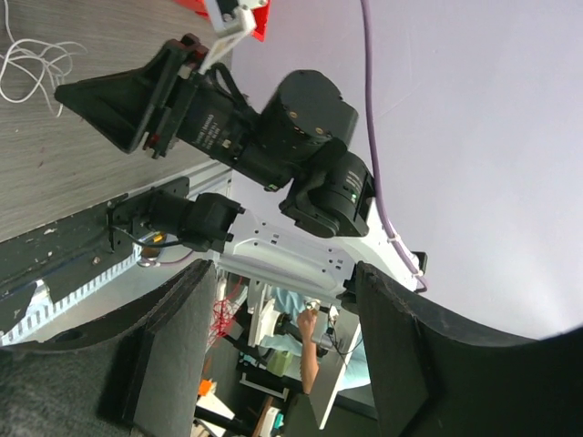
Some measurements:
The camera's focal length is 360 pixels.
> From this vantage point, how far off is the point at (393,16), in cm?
Roughly 66.5 centimetres
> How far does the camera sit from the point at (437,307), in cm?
Roughly 9.2 centimetres
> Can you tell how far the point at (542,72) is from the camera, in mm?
Roughly 636 millimetres
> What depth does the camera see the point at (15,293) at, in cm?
Roughly 37.8 centimetres
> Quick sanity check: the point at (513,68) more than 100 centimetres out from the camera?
No
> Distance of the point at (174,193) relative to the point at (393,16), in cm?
Roughly 52.1 centimetres
